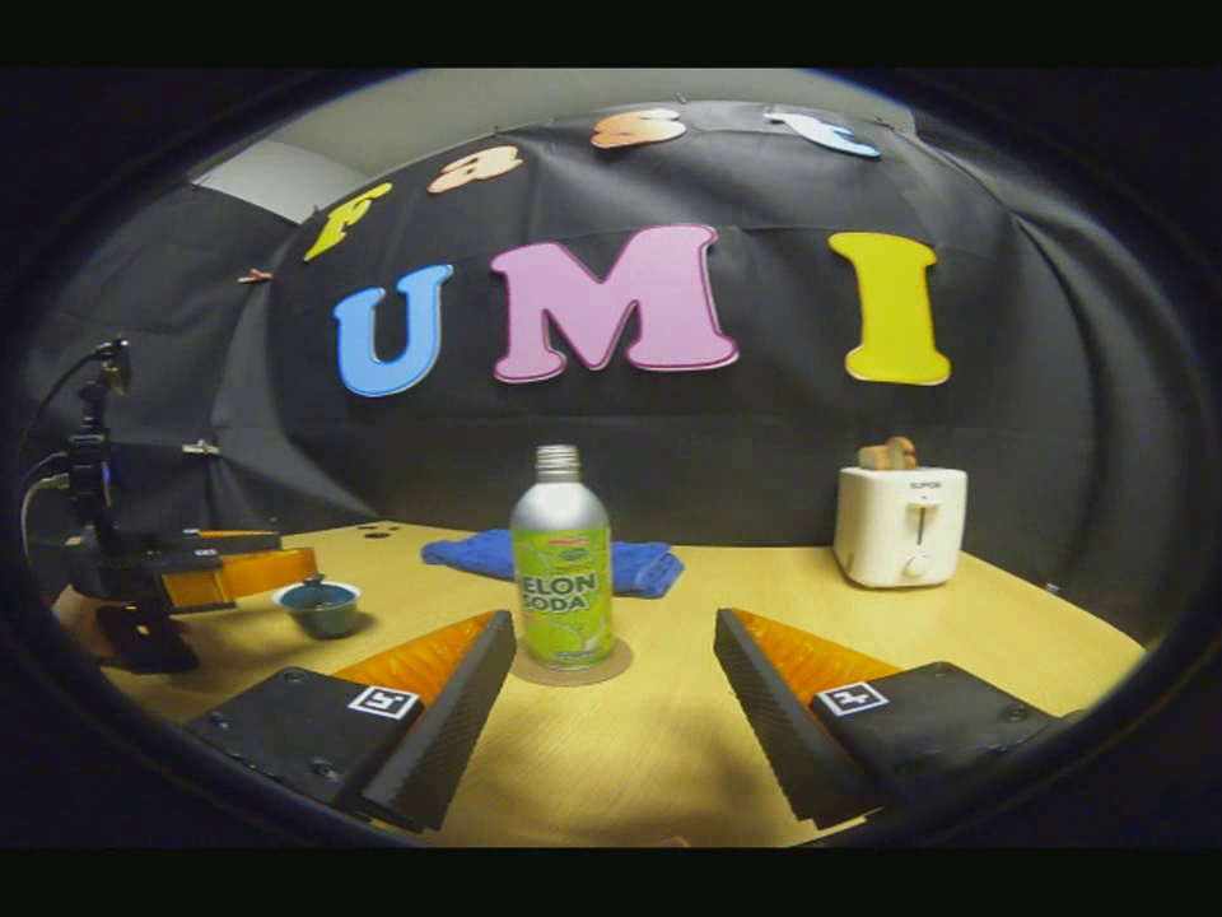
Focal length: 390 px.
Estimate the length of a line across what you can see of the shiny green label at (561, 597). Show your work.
Physical size ≈ 6.6 cm
Opposite edges: (519, 600), (612, 595)
Size in the image = √((612 − 519)² + (600 − 595)²) = 93 px
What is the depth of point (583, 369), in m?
0.59
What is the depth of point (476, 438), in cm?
68.0
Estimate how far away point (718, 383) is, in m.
0.55
